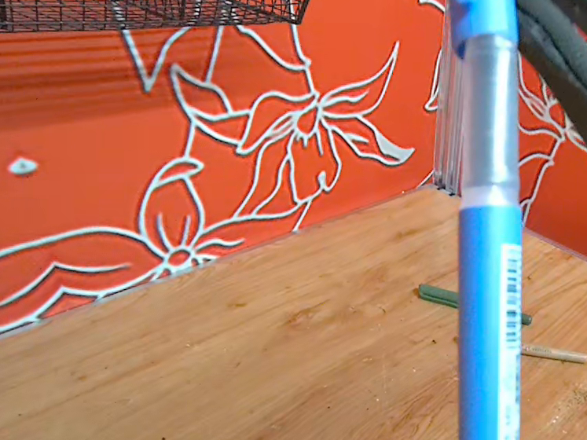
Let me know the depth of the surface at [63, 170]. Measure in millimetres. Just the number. 635
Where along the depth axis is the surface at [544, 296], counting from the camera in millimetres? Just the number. 595
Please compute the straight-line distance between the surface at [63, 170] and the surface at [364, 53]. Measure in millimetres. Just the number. 386
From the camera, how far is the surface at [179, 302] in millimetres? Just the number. 645
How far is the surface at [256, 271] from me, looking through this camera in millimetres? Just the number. 690
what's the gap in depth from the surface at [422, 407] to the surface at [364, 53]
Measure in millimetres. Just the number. 316
